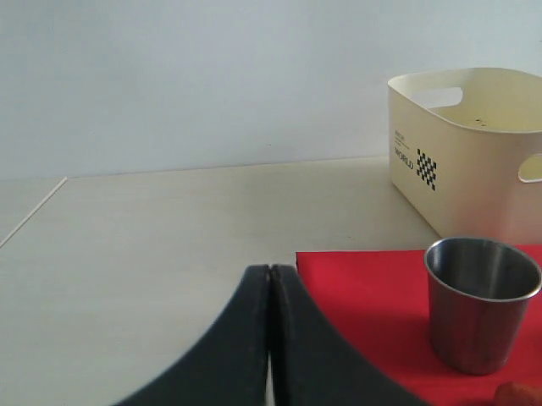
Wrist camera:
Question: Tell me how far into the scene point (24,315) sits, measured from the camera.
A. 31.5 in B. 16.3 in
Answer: B

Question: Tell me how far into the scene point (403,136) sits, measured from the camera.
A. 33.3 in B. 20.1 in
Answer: B

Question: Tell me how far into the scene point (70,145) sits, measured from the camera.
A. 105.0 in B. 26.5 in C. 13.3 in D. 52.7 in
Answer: B

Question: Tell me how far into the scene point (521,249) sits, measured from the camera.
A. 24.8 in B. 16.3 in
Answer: B

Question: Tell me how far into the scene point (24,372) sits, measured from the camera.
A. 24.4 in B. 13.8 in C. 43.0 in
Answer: B

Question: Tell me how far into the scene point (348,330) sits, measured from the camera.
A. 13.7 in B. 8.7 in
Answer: A

